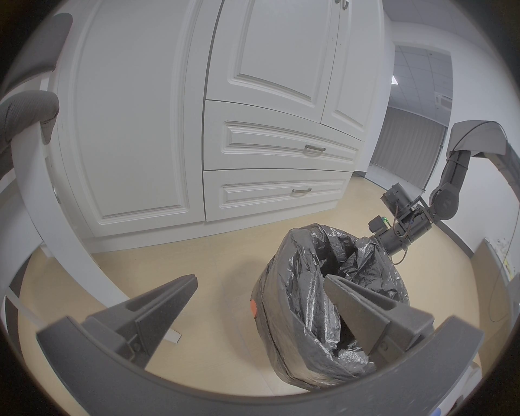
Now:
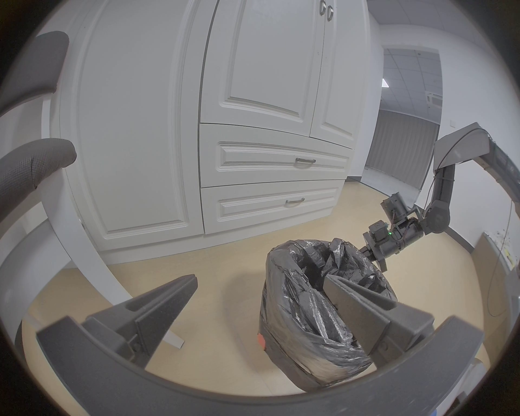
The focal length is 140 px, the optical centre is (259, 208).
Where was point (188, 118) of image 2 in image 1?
[193, 94]
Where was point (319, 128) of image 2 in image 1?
[331, 116]
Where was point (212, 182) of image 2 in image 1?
[216, 165]
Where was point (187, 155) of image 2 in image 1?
[190, 134]
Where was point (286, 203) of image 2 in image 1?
[292, 192]
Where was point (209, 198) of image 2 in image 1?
[212, 182]
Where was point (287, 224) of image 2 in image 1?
[291, 214]
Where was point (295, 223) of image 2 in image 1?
[299, 214]
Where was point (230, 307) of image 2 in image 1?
[231, 300]
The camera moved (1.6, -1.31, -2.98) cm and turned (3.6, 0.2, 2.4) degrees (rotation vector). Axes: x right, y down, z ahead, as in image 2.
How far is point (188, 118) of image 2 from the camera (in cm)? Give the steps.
In image 1: (193, 94)
Lens distortion: too large to triangulate
Depth by eye ≈ 29.1 cm
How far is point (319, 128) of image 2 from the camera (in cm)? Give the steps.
In image 1: (331, 116)
Lens distortion: too large to triangulate
Depth by eye ≈ 49.4 cm
